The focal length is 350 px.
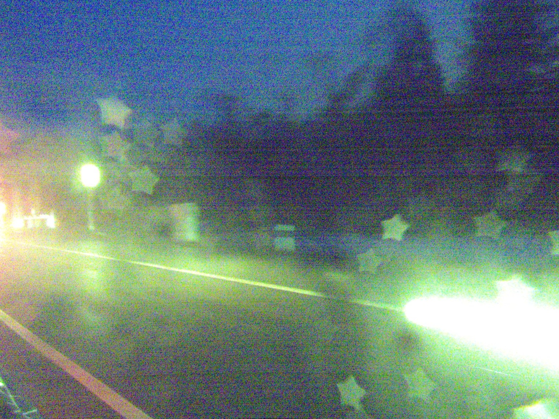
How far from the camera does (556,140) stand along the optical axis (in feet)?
49.3

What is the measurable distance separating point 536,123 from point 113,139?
81.9m

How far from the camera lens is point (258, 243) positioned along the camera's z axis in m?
17.1

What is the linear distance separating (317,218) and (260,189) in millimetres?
4779

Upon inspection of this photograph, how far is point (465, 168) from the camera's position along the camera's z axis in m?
14.9

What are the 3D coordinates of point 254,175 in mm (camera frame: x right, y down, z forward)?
(-1754, -2318, 24298)

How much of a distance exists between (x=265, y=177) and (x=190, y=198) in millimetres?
6616

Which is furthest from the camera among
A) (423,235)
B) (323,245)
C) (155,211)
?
(155,211)

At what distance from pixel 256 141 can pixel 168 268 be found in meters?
14.2

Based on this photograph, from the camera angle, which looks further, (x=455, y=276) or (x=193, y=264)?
(x=193, y=264)

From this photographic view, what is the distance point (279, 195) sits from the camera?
20547 mm

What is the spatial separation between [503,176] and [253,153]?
60.6ft

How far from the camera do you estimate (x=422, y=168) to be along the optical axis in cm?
1487

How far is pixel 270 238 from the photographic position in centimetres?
1725

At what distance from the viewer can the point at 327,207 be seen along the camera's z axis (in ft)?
57.2

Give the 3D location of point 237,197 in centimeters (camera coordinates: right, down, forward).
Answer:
(-248, -72, 2069)

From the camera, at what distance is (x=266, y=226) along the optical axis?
19.1 metres

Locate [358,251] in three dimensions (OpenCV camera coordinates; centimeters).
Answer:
(305, 160, 1355)

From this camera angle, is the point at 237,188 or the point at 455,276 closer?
the point at 455,276

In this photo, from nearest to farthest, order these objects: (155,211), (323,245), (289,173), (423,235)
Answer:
(423,235) < (323,245) < (289,173) < (155,211)

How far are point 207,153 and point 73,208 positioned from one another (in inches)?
1208

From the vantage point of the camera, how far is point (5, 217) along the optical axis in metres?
44.6
